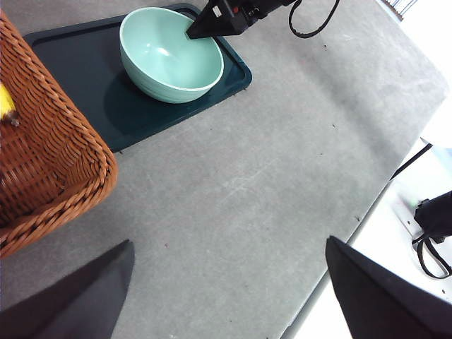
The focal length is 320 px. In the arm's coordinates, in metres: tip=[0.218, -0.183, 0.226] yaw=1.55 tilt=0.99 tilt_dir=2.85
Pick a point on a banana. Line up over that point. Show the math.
Banana: pixel (8, 113)
Going straight down, the gripper lands at: (144, 324)
Offset right in the image ≈ -0.142 m
Offset up in the image ≈ 0.145 m
Image right, in the arm's axes = (cos(yaw), sin(yaw)) = (cos(1.55), sin(1.55)) = (0.021, 1.000)
Image up, in the arm's axes = (-sin(yaw), cos(yaw)) = (-1.000, 0.021)
Move = offset right × image right + offset up × image up = -0.142 × (0.021, 1.000) + 0.145 × (-1.000, 0.021) = (-0.148, -0.139) m
Target = tip + move = (0.218, -0.183) + (-0.148, -0.139) = (0.070, -0.322) m
Distance to move = √((-0.148)² + (-0.139)²) = 0.203 m
Already lined up (within 0.02 m)? 0.203 ≥ 0.02, so no
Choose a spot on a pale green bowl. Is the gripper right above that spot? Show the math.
Pale green bowl: pixel (174, 67)
Going straight down, the gripper lands at: (144, 324)
Offset right in the image ≈ -0.008 m, after correcting for the viewing angle (in raw pixels, the point is right of the landing spot)
Offset up in the image ≈ 0.305 m
Image right, in the arm's axes = (cos(yaw), sin(yaw)) = (cos(1.55), sin(1.55)) = (0.021, 1.000)
Image up, in the arm's axes = (-sin(yaw), cos(yaw)) = (-1.000, 0.021)
Move = offset right × image right + offset up × image up = -0.008 × (0.021, 1.000) + 0.305 × (-1.000, 0.021) = (-0.305, -0.002) m
Target = tip + move = (0.218, -0.183) + (-0.305, -0.002) = (-0.087, -0.185) m
Distance to move = √((-0.305)² + (-0.002)²) = 0.305 m
Lined up (within 0.02 m)? 0.305 ≥ 0.02, so no
